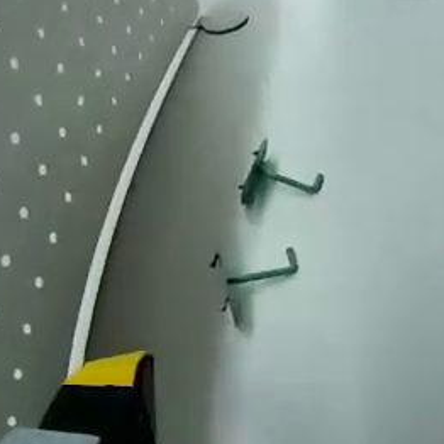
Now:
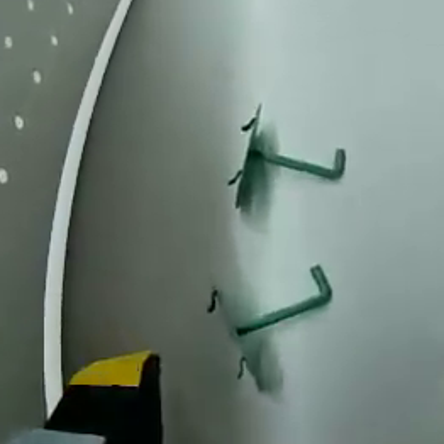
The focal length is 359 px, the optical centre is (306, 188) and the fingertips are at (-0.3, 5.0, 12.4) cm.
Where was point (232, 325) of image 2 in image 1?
[225, 277]
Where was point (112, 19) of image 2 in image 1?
[166, 71]
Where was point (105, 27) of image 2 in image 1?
[159, 79]
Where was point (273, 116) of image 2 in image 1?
[278, 148]
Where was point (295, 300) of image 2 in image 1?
[272, 268]
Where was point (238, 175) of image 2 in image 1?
[245, 182]
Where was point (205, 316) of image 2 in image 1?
[208, 270]
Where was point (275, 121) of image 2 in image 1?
[279, 152]
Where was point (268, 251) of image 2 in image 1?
[259, 236]
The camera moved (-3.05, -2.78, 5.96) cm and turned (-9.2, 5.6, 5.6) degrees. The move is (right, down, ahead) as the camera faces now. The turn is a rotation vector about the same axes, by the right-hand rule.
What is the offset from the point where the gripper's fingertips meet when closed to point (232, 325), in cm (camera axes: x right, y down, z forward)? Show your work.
In image 1: (225, 277)
Lens distortion: large, but it mostly cancels out here
Without the rotation = (225, 277) rotated by (9.2, -5.6, -5.6) degrees = (196, 228)
Disparity in y = 228 - 325 = -97 px
Pixels from centre = 228 - 188 = 40 px
Depth = (focal length * move down - pixels from centre * move ahead) / disparity = (359 * (-2.78) - 40 * 5.96) / (-97) = (-998.02 - 238.4) / (-97) = -1236.42 / (-97) = 12.7 cm
Right of the camera: about -2.8 cm
Down from the camera: about 5.2 cm
Offset = (right, down, depth) - fingertips = (-2.8, 5.2, 12.7) - (-0.3, 5.0, 12.4) = (-2.5, 0.2, 0.3) cm
Between the fingers? maybe
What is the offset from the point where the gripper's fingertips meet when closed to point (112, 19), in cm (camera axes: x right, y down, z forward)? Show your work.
In image 1: (166, 71)
Lens distortion: too large to triangulate
Estimated depth: about 20.3 cm
Right of the camera: about -13.5 cm
Down from the camera: about -11.8 cm
Offset = (right, down, depth) - fingertips = (-13.5, -11.8, 20.3) - (-0.3, 5.0, 12.4) = (-13.2, -16.8, 7.9) cm
Between the fingers? no
